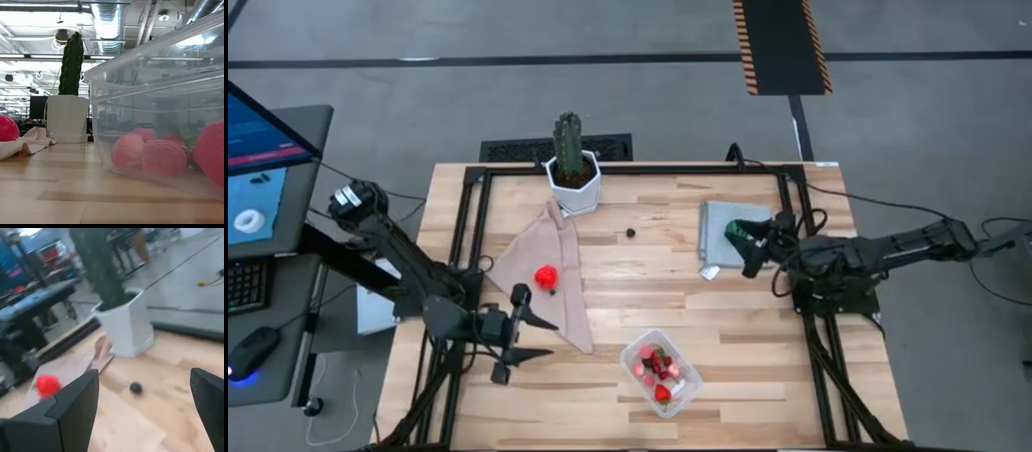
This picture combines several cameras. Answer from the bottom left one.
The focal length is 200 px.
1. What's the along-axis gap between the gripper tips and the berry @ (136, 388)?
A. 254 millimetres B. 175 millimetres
A
